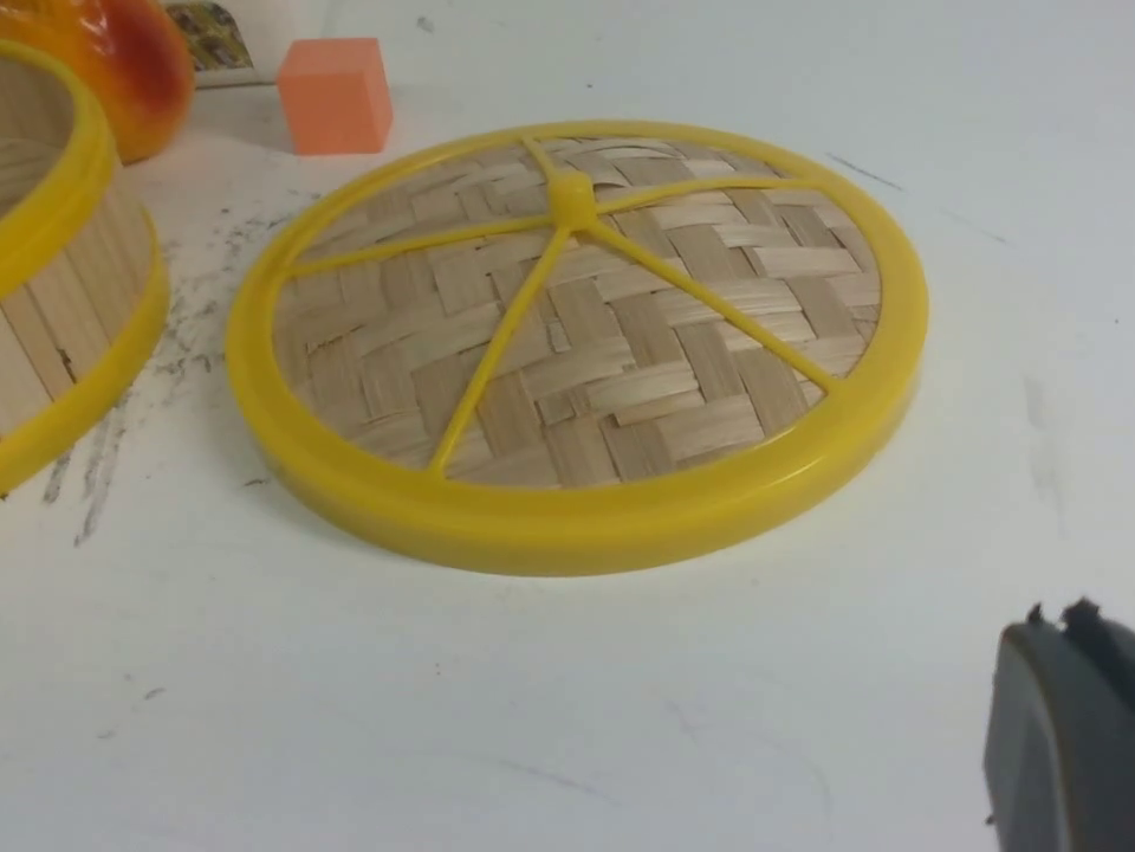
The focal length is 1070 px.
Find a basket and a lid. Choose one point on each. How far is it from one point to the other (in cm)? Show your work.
Basket: at (14, 333), depth: about 30.8 cm
Lid: at (577, 333), depth: about 31.7 cm
Offset in the image plane: about 16.0 cm
Depth offset = 31.7 - 30.8 = 0.9 cm
Total distance = sqrt(offset in the image plane^2 + depth offset^2) = sqrt(16.0^2 + 0.9^2) = 16.0 cm
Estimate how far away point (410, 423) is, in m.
0.303
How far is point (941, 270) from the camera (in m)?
0.375
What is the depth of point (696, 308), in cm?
32.3
